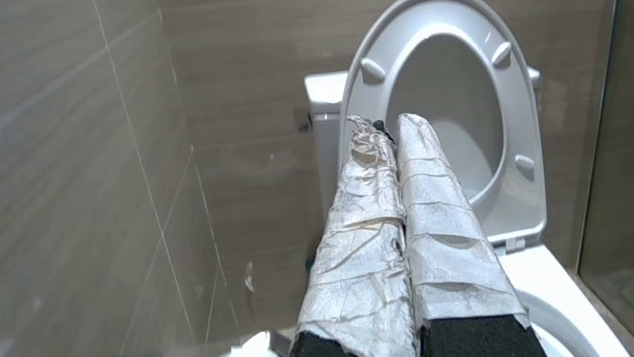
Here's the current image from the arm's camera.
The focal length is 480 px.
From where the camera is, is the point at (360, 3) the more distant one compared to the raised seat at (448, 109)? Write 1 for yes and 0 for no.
1
